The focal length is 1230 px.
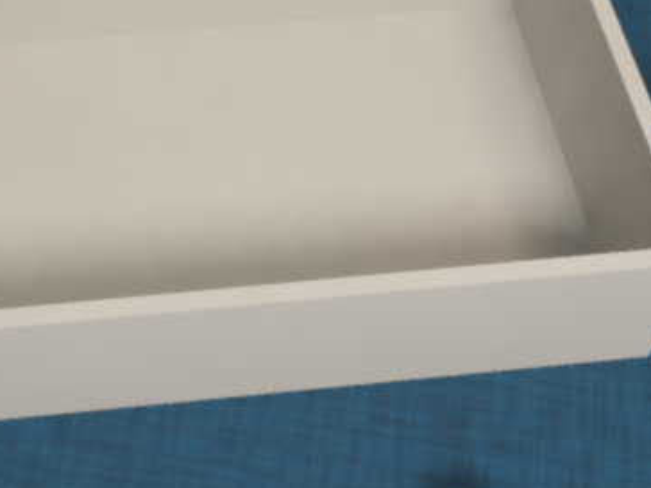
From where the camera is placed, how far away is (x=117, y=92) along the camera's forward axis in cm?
56.5

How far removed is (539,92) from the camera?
0.590 meters

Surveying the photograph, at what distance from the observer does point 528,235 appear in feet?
1.792

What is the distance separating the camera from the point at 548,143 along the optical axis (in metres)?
0.574

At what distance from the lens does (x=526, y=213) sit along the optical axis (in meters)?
0.552

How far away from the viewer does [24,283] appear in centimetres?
50.6

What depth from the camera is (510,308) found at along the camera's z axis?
46.6 centimetres

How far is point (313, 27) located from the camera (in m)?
0.598
